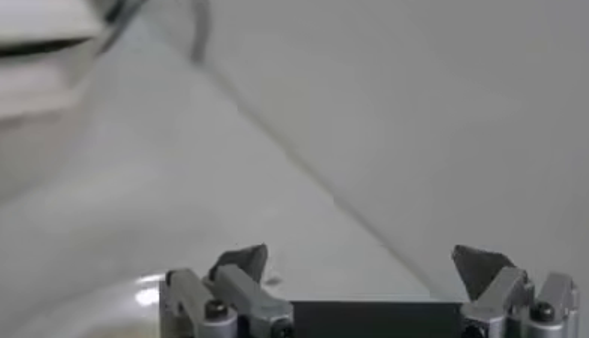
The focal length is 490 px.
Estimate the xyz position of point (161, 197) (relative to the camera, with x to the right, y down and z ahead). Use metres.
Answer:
(-0.101, 0.021, 0.391)

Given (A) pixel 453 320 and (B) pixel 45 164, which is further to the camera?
(B) pixel 45 164

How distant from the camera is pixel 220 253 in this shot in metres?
0.382

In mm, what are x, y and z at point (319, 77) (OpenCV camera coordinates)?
(24, -86, 455)

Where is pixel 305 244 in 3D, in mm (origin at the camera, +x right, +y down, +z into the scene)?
(10, 62, 419)

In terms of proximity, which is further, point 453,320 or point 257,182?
point 257,182

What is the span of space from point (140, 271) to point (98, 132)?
118 mm

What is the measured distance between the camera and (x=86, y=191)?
0.370 meters

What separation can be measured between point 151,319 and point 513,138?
31.2 cm

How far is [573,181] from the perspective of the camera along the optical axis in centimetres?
39.4

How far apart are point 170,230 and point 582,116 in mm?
332

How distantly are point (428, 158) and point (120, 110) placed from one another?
0.269 metres

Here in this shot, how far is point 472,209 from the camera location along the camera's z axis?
443 millimetres

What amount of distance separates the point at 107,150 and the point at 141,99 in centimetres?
5.9

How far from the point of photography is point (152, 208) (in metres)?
0.383

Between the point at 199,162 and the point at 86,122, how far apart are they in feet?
0.300

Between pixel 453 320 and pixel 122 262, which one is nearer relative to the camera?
pixel 453 320

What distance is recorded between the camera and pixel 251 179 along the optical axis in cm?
43.0

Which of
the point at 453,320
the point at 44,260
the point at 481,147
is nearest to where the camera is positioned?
the point at 453,320

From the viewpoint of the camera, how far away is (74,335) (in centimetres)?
31.6

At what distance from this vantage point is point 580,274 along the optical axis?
41.1 cm

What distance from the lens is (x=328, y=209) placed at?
17.55 inches

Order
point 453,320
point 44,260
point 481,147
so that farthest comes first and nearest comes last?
point 481,147, point 44,260, point 453,320
